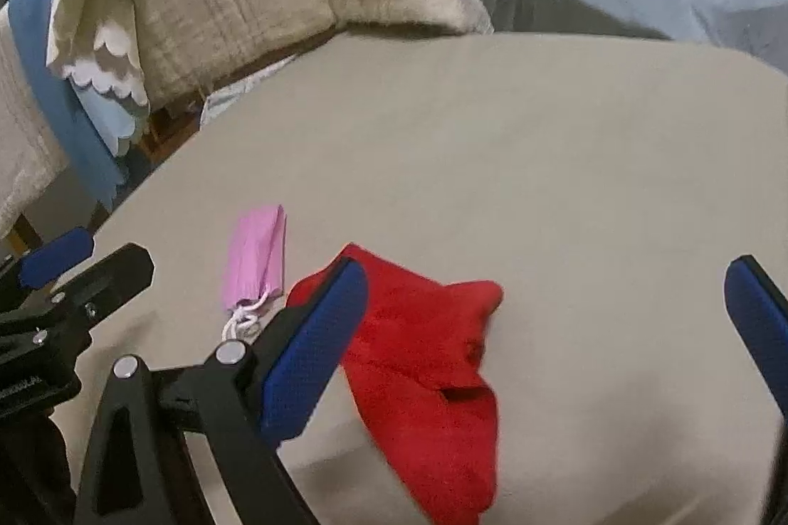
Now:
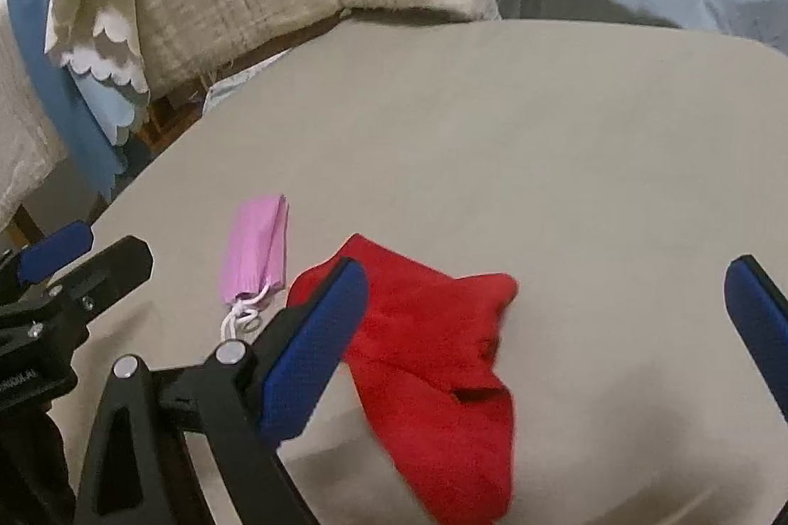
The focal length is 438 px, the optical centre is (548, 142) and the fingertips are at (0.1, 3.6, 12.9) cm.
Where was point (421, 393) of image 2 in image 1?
[412, 393]
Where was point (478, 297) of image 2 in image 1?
[465, 303]
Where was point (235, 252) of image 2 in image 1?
[235, 258]
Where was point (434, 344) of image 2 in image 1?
[424, 347]
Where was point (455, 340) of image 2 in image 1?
[443, 343]
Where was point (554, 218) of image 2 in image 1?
[541, 227]
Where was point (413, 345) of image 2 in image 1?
[404, 348]
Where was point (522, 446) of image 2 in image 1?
[507, 442]
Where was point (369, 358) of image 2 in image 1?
[363, 361]
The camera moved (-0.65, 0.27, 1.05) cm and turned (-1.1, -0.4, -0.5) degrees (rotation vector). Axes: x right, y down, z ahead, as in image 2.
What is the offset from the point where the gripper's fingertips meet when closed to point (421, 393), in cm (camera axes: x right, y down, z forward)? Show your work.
In image 1: (412, 393)
Lens distortion: too large to triangulate
Depth by eye ≈ 13.6 cm
Right of the camera ≈ -4.7 cm
Down from the camera ≈ 9.2 cm
Offset = (right, down, depth) − fingertips = (-4.7, 9.2, 13.6) − (0.1, 3.6, 12.9) = (-4.8, 5.6, 0.7) cm
Would closing now pinch that exact spot? no
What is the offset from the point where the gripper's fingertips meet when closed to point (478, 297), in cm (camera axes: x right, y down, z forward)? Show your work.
In image 1: (465, 303)
Lens distortion: too large to triangulate
Depth by eye ≈ 16.7 cm
Right of the camera ≈ -2.8 cm
Down from the camera ≈ 6.2 cm
Offset = (right, down, depth) − fingertips = (-2.8, 6.2, 16.7) − (0.1, 3.6, 12.9) = (-2.9, 2.6, 3.8) cm
Would closing now pinch that exact spot? no
